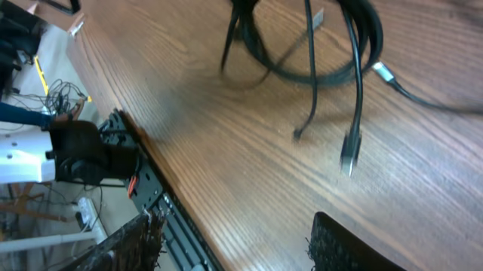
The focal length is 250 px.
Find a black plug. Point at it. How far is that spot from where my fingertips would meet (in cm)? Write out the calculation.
Where the fingertips would meet: pixel (238, 223), depth ≈ 9.5 cm
Black plug: pixel (351, 146), depth ≈ 31.5 cm
Ahead = object depth - fingertip depth = 31.5 - 9.5 = 22.0 cm
Right of the fingertips ≈ 14.4 cm
Down from the fingertips ≈ -1.9 cm
Distance = √(ahead² + right² + down²) = √(22.0² + 14.4² + (-1.9)²) = 26.4 cm
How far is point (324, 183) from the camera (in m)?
0.323
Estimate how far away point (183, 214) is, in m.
0.407
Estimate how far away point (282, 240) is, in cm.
33.3
